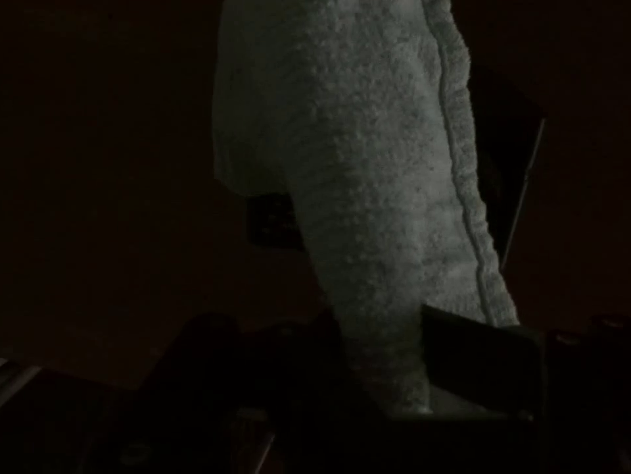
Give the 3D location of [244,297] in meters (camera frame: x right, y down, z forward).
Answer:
(-0.066, 0.057, 0.445)

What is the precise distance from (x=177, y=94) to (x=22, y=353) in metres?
0.356

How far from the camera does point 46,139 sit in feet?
1.273

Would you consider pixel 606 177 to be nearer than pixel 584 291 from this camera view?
Yes

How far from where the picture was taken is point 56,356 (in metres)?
0.510

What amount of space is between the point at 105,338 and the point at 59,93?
0.821ft

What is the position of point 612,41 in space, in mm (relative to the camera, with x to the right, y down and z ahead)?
(183, -121, 310)

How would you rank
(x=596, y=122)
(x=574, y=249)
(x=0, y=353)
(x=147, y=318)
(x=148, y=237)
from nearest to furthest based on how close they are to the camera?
(x=596, y=122)
(x=574, y=249)
(x=148, y=237)
(x=147, y=318)
(x=0, y=353)

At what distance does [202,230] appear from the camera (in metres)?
0.414

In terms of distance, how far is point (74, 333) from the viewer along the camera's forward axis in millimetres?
491

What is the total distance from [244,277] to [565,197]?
0.265 meters

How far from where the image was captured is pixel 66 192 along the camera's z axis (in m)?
0.410

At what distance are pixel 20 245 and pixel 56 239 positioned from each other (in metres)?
0.039

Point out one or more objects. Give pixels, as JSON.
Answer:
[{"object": "stitched hem", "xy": [461, 151]}]

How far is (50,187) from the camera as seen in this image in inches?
16.11

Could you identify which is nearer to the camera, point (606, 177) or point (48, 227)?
point (606, 177)

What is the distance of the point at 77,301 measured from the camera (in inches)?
18.46

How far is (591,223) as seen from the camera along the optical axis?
370 mm
